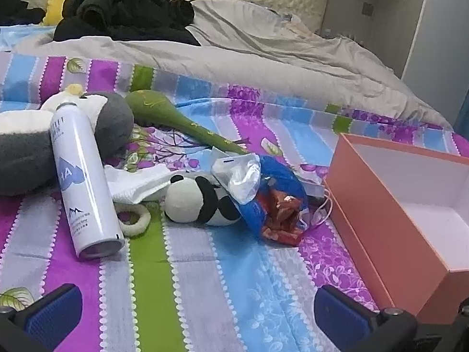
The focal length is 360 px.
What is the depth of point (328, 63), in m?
1.096
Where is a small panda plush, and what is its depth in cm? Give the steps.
Position in the image: (198, 199)
Endpoints: (201, 223), (205, 174)
Apparent span = √((205 - 201)² + (223 - 174)²) = 49 px
True span ≈ 6.7 cm
Distance = focal length × true span / apparent span = 360 × 6.7 / 49 = 49.2 cm
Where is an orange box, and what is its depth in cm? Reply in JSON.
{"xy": [456, 227], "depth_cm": 56.7}
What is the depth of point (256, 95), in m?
0.812
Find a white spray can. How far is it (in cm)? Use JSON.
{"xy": [94, 225], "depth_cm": 39.4}
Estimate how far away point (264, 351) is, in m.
0.338
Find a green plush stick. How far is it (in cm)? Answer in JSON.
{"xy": [150, 106], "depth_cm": 69.8}
